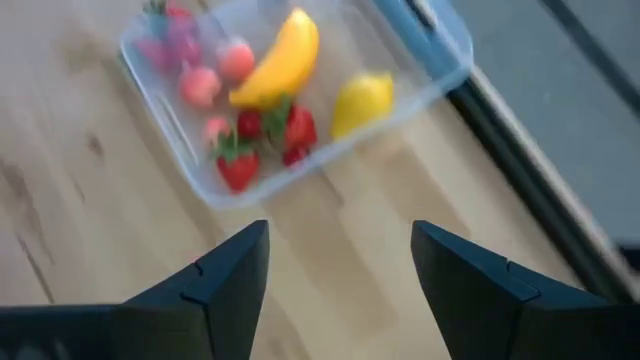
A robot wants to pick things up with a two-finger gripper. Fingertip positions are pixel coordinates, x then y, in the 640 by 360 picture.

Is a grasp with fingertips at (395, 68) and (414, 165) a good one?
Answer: No

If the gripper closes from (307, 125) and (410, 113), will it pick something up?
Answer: No

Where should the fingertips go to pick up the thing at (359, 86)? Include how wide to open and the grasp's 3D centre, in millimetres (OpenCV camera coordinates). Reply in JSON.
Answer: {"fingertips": [[322, 101], [395, 133]], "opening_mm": 65, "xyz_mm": [31, -51, 267]}

